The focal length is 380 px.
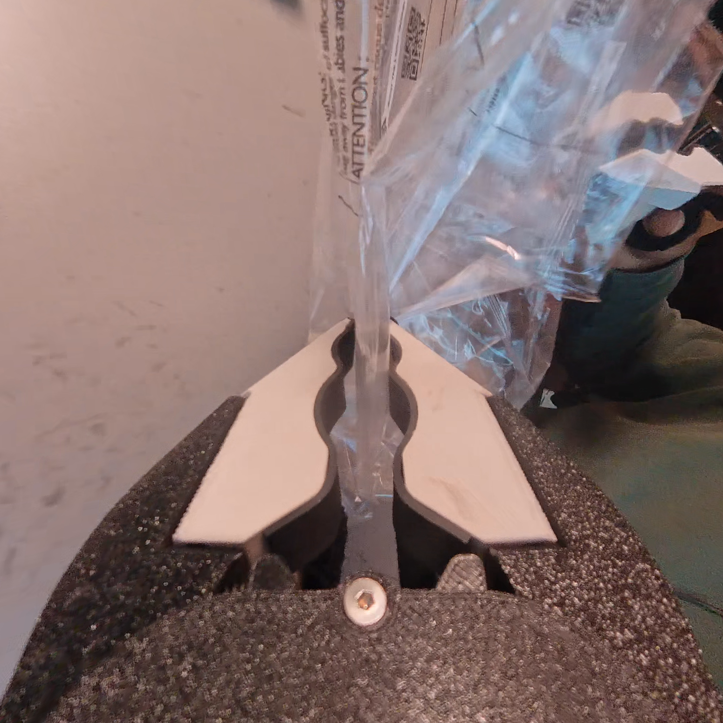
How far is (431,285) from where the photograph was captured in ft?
0.571

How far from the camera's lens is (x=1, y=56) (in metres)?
0.123

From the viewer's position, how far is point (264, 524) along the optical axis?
66mm

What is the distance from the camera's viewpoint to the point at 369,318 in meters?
0.102

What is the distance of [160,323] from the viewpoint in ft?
0.475

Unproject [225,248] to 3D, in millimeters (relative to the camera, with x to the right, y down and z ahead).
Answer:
(-59, -50, 168)

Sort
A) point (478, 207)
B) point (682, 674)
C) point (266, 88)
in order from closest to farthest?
point (682, 674) → point (478, 207) → point (266, 88)

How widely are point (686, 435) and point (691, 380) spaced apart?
0.085m

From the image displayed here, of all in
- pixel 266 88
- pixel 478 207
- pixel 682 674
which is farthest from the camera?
pixel 266 88

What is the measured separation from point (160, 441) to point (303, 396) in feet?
0.243

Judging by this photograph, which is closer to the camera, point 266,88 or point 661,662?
point 661,662

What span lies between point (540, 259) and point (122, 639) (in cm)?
17.6

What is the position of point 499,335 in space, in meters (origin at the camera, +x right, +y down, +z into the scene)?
(0.066, -0.012, 0.175)

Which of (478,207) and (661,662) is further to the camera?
(478,207)

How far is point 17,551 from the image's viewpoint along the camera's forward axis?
10.9 centimetres

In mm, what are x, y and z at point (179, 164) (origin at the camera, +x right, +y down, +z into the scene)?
(-74, -81, 159)

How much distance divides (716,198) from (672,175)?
0.044m

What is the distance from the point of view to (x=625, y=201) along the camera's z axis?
7.00 inches

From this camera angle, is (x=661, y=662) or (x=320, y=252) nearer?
(x=661, y=662)

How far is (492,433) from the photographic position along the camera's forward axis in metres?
0.084

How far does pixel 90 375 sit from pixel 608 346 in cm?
41.3

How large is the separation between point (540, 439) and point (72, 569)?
0.302 feet

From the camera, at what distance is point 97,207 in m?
0.136
